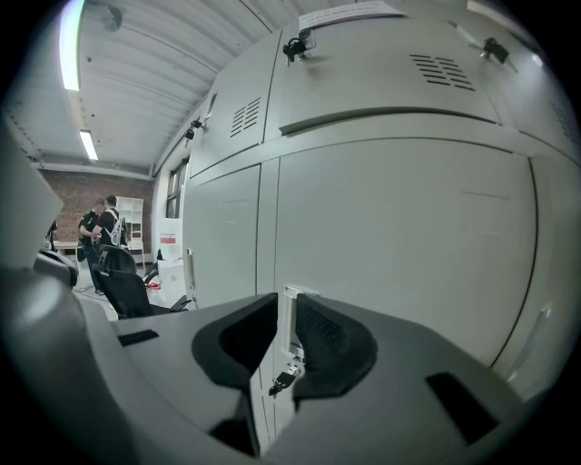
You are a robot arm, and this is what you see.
What depth does the camera see the handle plate seen at (289, 331) at (centimetres)? Roughly is fine. Just the number.
Answer: 15
Can you tell how far the point at (328, 232) is from the camera (centimetres)? Roughly is fine. Just the number.
Answer: 13
Using depth, how far is the point at (287, 111) from the handle plate seen at (289, 331) (centimetres)? Roughly is fine. Just the number.
Answer: 28
Calculate the distance from the point at (349, 188) to the point at (321, 105). I need it in centimetres. Roughly is fine. Just the number.
Answer: 10
Not the pixel distance, the real one: how far is the point at (328, 232) from the point at (268, 116) (centimetres)? Roughly is fine. Just the number.
Answer: 18
Estimate how far from the lens the point at (287, 111) is. I need it in centimetres. Roughly is fine. Just the number.
Answer: 14
I need the actual distance from the point at (278, 288) to the point at (262, 114), not the on-screen one. I need it in centimetres. Roughly is fine. Just the number.
Answer: 24
